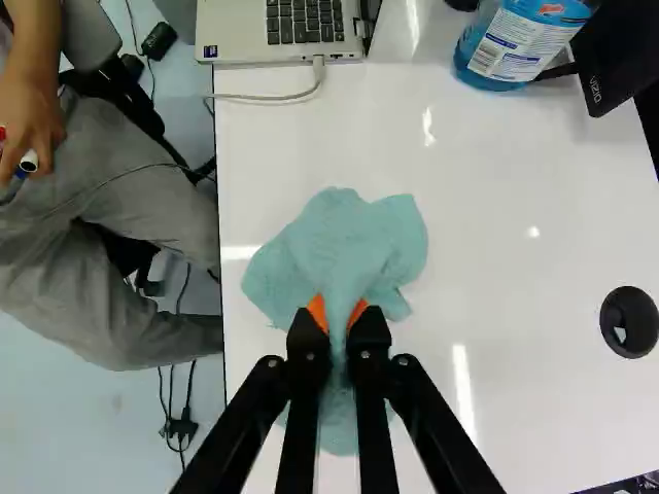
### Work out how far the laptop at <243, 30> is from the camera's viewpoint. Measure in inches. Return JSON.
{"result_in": 12.5}

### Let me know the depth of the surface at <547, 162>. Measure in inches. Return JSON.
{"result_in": 12.4}

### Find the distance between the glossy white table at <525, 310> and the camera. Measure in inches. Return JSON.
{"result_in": 11.4}

